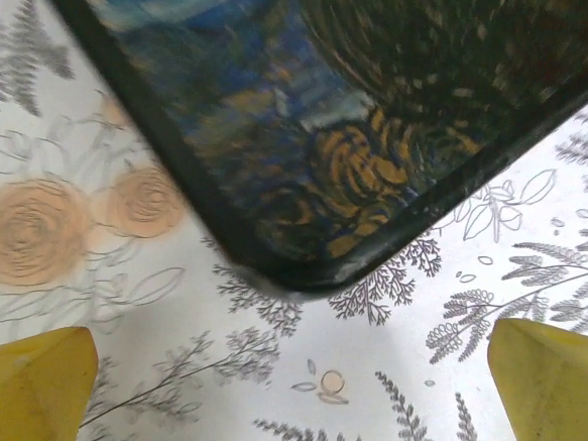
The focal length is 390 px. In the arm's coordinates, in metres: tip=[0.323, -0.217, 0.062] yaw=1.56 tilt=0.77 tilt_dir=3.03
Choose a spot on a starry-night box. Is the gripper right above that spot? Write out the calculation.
Starry-night box: at (361, 108)
Where the gripper would land: (279, 339)
Offset right in the picture: about 0.008 m
Offset up in the picture: about 0.037 m
Picture right, in the arm's axes = (cos(yaw), sin(yaw)) = (cos(1.56), sin(1.56)) = (0.011, 1.000)
Picture up, in the arm's axes = (-sin(yaw), cos(yaw)) = (-1.000, 0.011)
Move = offset right * picture right + offset up * picture up = 0.008 * (0.011, 1.000) + 0.037 * (-1.000, 0.011) = (-0.037, 0.008) m
New position = tip + move = (0.323, -0.217) + (-0.037, 0.008) = (0.286, -0.209) m
Distance to move = sqrt((-0.037)^2 + 0.008^2) = 0.038 m
Lined up (within 0.02 m)? 0.038 >= 0.02, so no
